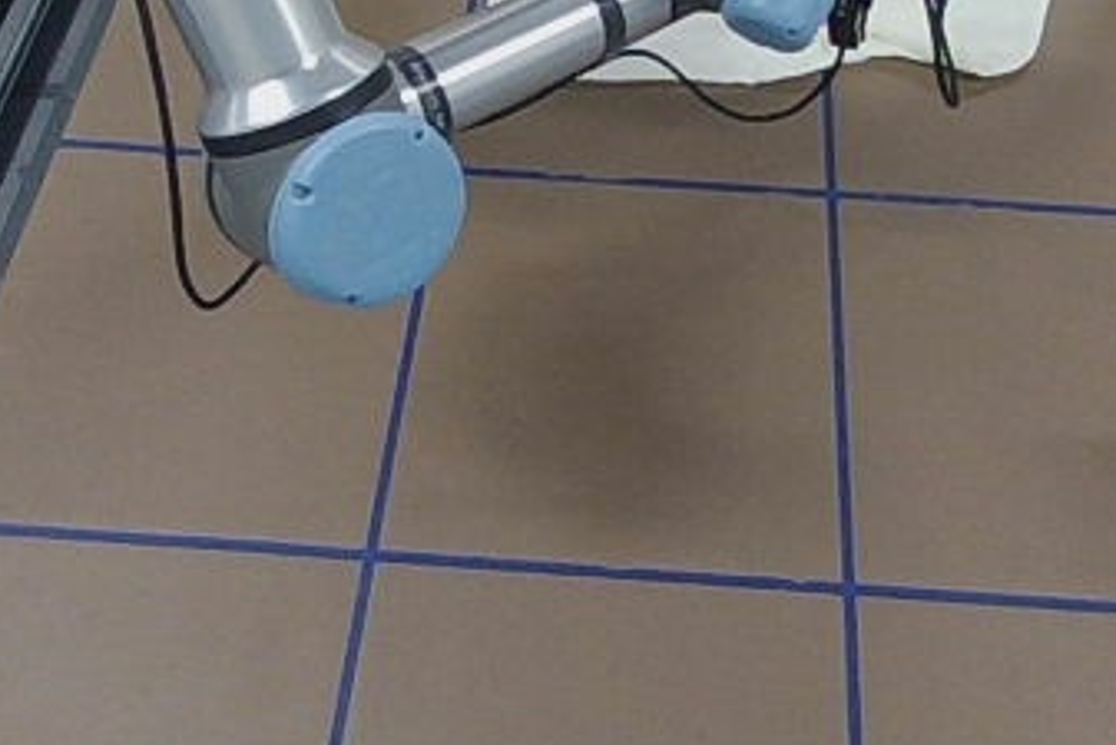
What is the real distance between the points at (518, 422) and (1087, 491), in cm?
50.0
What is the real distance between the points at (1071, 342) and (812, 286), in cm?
24.4
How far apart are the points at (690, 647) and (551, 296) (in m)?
0.350
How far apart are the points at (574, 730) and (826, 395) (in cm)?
36.5
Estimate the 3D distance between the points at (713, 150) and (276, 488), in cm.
54.5
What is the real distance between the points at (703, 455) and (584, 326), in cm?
16.9
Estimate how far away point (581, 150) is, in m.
1.274
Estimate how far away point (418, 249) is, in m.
0.716
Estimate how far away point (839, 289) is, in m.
1.178
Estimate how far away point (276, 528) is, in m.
1.037
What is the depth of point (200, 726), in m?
0.947
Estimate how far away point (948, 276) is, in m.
1.187
